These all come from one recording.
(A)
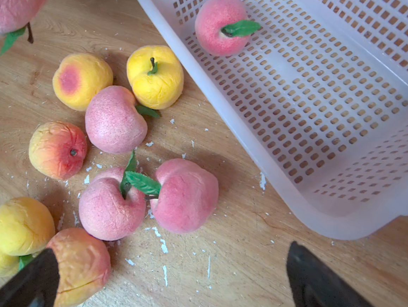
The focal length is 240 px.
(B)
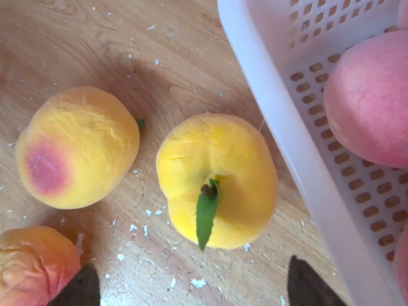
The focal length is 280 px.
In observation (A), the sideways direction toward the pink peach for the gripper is left.
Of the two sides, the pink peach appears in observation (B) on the right.
